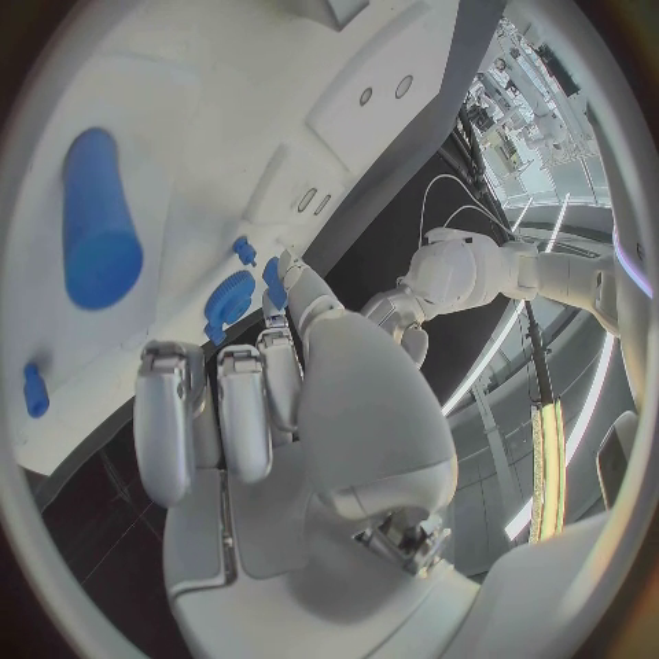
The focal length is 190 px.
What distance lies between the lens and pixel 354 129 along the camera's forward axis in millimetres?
115

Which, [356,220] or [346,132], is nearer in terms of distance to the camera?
[346,132]

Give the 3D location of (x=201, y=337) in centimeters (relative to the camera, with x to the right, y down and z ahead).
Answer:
(-14.9, 0.7, 19.7)

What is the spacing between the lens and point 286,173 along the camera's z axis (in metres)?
0.108

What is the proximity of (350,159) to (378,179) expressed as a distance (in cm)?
16.3

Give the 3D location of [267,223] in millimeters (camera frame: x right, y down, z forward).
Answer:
(-45, -68, 135)

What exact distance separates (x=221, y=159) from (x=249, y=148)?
0.016 meters

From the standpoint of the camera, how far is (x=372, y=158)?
18.9 centimetres

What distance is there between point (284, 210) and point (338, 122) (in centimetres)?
7.0

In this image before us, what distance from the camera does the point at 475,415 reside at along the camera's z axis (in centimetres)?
222.1

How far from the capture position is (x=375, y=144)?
161 millimetres

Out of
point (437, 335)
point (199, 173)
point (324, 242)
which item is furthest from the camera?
point (437, 335)

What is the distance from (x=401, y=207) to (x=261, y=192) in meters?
0.673

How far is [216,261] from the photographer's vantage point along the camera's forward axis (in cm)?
12.7

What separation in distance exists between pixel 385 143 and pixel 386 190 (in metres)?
0.240

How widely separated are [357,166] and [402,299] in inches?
5.58

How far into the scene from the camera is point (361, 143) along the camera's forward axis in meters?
0.140

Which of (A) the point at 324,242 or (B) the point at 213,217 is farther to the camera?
(A) the point at 324,242

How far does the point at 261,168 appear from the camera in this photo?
0.306 ft

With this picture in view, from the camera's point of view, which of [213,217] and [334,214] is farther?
[334,214]

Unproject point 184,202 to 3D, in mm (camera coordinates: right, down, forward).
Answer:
(-68, -50, 68)

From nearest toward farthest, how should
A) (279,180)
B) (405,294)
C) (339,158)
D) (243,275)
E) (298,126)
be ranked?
(298,126) → (279,180) → (339,158) → (243,275) → (405,294)

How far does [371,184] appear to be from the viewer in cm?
27.5
